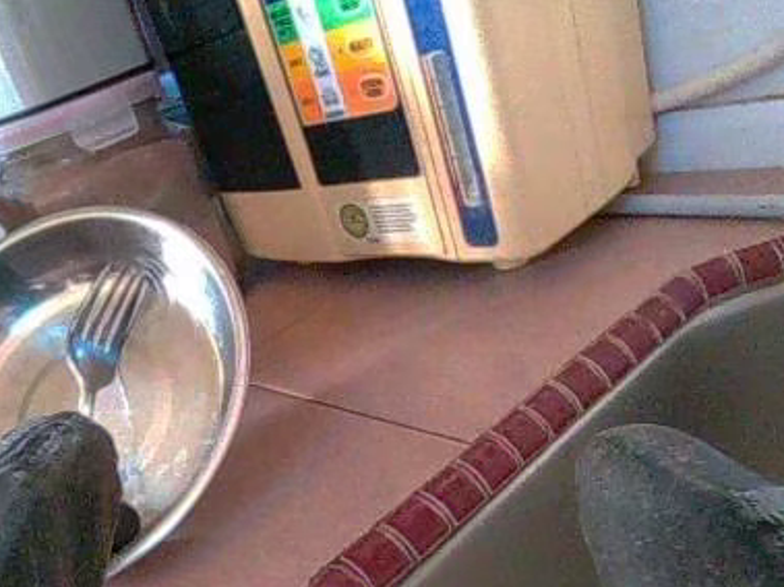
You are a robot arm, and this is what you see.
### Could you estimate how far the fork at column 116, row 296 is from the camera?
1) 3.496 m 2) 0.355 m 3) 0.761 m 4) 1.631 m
2) 0.355 m

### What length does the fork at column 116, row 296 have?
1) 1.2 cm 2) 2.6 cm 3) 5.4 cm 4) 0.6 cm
3) 5.4 cm

